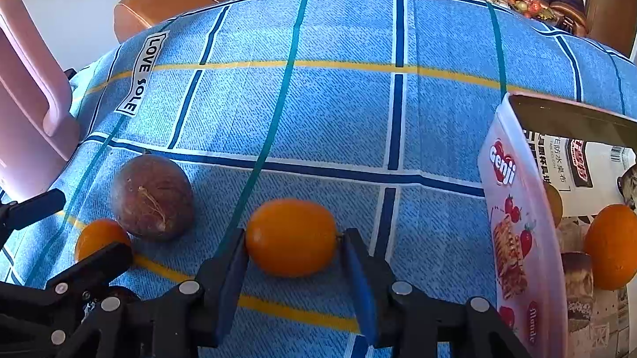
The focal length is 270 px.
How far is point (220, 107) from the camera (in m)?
0.191
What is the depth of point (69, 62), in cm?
137.5
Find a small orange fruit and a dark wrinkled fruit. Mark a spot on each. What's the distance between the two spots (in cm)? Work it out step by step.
Small orange fruit: pixel (290, 235), depth ≈ 10.2 cm
Dark wrinkled fruit: pixel (150, 195), depth ≈ 11.4 cm
Difference in the image plane ≈ 6.6 cm
Depth difference = 11.4 - 10.2 = 1.2 cm
Straight-line distance = √(difference in the image plane² + depth difference²) = √(6.6² + 1.2²) = 6.7 cm
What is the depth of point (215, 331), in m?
0.062
